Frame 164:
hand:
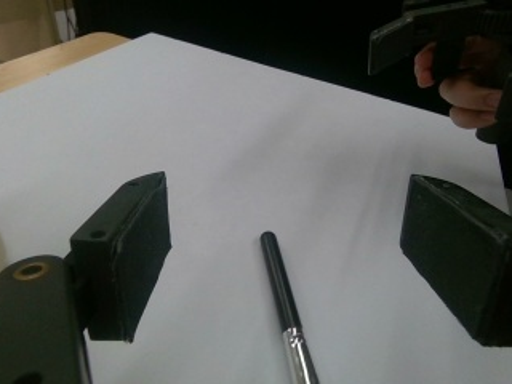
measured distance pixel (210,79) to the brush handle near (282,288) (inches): 11.9
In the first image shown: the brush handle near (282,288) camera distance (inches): 8.3
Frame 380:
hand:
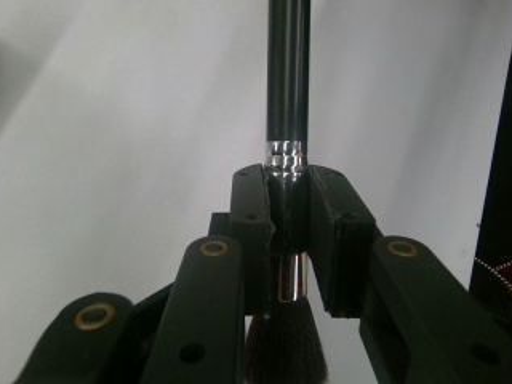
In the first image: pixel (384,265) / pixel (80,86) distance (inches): 13.8
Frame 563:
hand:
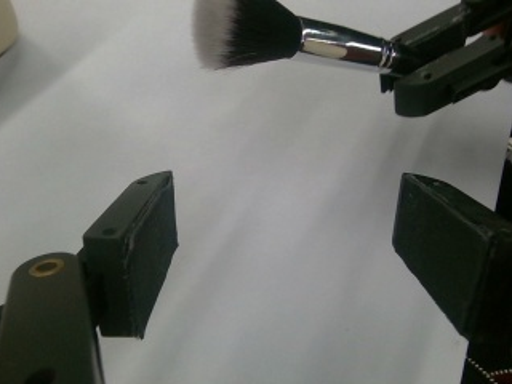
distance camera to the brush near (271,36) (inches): 4.0
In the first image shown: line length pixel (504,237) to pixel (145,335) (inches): 7.1
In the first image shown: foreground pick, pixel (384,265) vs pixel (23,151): pixel (384,265)
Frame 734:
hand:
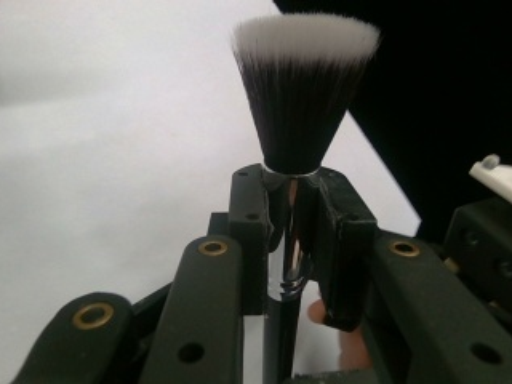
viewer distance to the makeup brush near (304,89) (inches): 3.1
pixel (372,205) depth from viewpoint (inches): 16.0
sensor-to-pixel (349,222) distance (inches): 3.0
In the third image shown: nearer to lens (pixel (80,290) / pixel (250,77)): pixel (80,290)
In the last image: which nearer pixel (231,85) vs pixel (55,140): pixel (55,140)
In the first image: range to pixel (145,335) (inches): 7.4
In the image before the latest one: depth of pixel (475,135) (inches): 10.3
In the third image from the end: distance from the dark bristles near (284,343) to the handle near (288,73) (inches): 2.6
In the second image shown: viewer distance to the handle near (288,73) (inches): 3.2
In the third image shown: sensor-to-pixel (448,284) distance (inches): 3.2
